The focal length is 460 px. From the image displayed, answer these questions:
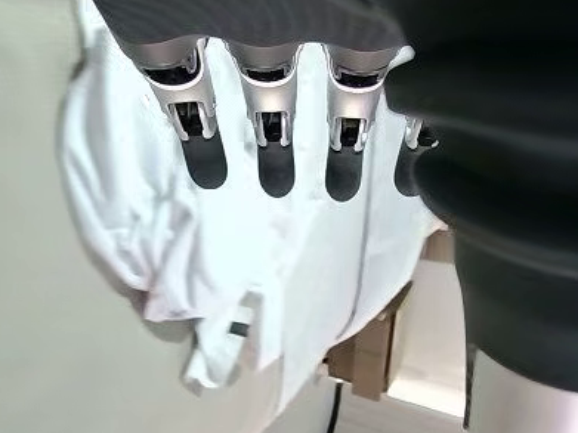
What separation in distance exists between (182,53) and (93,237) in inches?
9.84

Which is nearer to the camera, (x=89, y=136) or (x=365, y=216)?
(x=89, y=136)

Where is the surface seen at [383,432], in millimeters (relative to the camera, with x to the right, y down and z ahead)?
(496, 1107, 2218)

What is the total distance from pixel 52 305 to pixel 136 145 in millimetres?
122

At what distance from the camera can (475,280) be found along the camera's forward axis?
0.059 m

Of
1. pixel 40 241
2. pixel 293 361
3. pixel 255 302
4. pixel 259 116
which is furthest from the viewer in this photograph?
pixel 293 361

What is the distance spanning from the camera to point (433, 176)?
0.064 metres

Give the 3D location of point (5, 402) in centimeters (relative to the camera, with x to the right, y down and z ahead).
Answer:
(-18.5, 12.2, 29.3)

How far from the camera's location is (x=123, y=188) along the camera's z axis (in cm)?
32.0

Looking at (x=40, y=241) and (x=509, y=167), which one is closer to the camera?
(x=509, y=167)

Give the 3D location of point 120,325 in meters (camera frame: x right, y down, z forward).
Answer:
(-0.133, 0.087, 0.361)

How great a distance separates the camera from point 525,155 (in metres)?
0.051

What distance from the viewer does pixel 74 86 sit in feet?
1.009

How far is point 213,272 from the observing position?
363mm

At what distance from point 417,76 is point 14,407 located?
13.44 inches

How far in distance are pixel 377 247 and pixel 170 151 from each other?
67.1 cm

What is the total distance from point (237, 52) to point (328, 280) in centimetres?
67.4

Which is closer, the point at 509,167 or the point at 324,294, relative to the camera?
the point at 509,167

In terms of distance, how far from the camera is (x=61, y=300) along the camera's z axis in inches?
12.45

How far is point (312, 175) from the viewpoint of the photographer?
589mm

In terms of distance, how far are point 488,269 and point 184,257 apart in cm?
31.2

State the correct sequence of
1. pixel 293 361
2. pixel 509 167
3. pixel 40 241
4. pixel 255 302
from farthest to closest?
pixel 293 361, pixel 255 302, pixel 40 241, pixel 509 167

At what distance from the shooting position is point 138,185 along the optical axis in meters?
0.326
